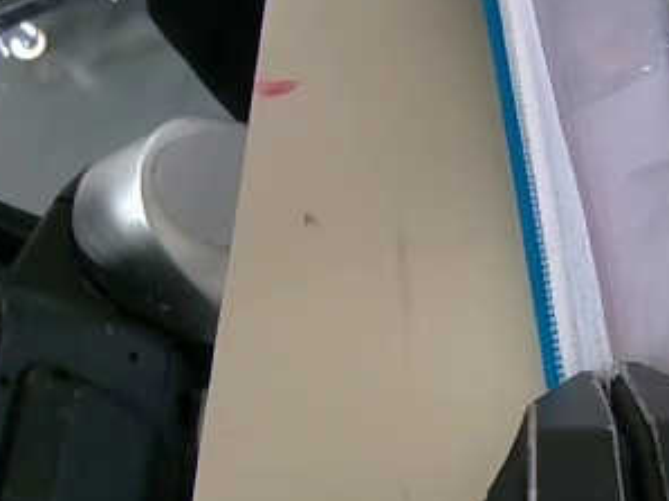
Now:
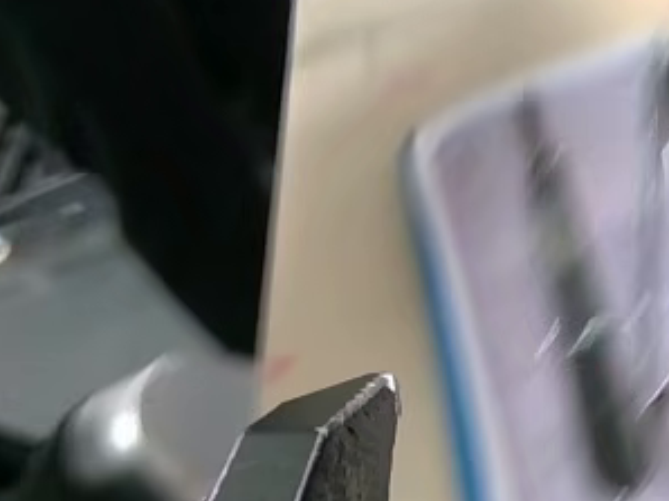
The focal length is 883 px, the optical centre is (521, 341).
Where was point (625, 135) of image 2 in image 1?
out of view
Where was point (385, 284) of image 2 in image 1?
out of view
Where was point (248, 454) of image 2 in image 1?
on the gripper
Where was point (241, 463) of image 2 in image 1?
on the gripper
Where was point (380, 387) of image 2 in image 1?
on the gripper
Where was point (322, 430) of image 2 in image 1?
on the gripper
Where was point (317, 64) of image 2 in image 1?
out of view
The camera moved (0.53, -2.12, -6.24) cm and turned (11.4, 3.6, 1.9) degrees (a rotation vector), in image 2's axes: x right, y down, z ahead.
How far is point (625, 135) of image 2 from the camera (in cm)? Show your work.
In image 1: out of view, so can't triangulate
Estimated depth: about 23.5 cm
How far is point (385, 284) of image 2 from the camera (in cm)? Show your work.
In image 1: out of view, so can't triangulate
Estimated depth: about 23.5 cm
